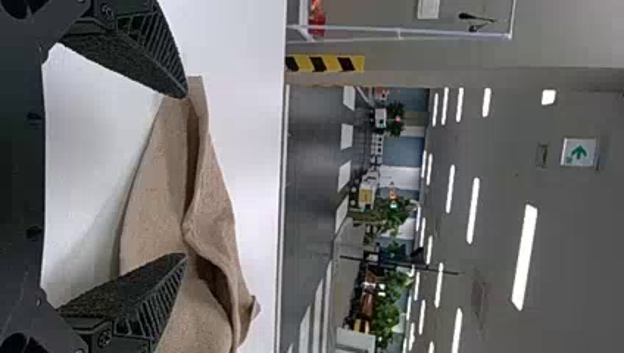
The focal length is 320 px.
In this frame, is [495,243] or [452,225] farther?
[452,225]

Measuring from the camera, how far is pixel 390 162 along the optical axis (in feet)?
38.231

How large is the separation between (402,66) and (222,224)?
192.7 centimetres

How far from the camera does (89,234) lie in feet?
0.745

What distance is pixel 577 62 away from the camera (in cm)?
177.3

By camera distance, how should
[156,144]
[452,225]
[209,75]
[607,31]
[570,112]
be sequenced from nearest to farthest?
[156,144]
[209,75]
[607,31]
[570,112]
[452,225]

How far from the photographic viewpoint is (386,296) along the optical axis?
407.06 inches

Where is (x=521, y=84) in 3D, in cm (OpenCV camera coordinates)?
(153.6, -66.5, 231.4)

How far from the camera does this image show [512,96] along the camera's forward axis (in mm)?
4717

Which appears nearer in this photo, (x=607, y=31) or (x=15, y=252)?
(x=15, y=252)

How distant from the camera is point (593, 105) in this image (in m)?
2.777

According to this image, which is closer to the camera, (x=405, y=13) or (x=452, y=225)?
(x=405, y=13)

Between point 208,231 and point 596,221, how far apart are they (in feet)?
11.104

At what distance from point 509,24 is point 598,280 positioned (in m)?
2.270

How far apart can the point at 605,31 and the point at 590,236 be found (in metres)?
1.788

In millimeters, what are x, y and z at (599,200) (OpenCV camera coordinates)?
(2387, 213, 2619)

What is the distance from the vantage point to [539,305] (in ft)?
11.238

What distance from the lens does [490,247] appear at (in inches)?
199.92

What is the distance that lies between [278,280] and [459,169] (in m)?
5.938

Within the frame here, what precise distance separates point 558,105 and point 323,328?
17.559ft

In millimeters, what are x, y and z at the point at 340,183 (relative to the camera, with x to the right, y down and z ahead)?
(654, 182, 7328)

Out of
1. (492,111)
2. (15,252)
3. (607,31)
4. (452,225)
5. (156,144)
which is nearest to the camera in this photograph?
(15,252)

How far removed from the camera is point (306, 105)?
397.3cm
